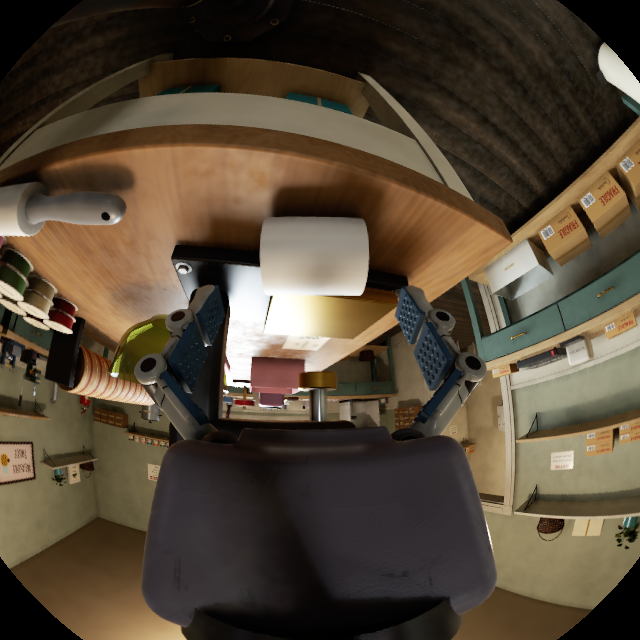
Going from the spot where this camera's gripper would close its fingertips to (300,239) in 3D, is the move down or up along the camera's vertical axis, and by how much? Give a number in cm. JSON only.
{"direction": "up", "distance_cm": 4.6}

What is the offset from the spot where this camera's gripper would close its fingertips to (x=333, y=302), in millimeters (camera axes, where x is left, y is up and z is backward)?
(-21, 8, -132)

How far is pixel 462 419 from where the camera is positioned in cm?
392.4

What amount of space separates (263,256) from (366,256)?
76 mm

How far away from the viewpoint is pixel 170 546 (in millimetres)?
25

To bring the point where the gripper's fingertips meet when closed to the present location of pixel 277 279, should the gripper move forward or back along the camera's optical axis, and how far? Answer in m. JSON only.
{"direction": "forward", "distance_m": 0.038}

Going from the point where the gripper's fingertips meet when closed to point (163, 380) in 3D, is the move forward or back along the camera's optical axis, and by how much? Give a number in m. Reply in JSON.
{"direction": "back", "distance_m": 0.062}

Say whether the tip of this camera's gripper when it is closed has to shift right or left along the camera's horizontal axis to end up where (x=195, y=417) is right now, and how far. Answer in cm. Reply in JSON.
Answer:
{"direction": "left", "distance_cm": 3.4}

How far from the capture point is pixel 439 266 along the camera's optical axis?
10.61 inches

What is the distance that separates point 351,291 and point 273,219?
3.38 inches

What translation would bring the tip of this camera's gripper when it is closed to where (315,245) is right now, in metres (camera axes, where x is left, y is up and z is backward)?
(-0.002, 0.042, -0.029)

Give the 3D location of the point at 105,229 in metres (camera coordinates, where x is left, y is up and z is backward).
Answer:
(0.231, 0.098, -0.172)

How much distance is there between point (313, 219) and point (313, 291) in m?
0.058

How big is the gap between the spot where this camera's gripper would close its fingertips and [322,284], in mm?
47

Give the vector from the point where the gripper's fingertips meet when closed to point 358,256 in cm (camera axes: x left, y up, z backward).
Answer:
(-3.4, 3.5, -3.1)

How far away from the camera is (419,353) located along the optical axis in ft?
0.369

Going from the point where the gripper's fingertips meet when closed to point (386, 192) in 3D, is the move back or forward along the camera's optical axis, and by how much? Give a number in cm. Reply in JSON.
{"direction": "forward", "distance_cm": 3.3}

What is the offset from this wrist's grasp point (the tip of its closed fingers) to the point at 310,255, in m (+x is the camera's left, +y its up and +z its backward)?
(0.001, 0.034, -0.030)

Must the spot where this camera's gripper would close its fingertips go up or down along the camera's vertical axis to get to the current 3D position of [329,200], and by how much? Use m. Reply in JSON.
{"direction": "up", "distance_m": 0.087}

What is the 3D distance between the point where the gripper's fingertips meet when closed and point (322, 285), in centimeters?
4.8
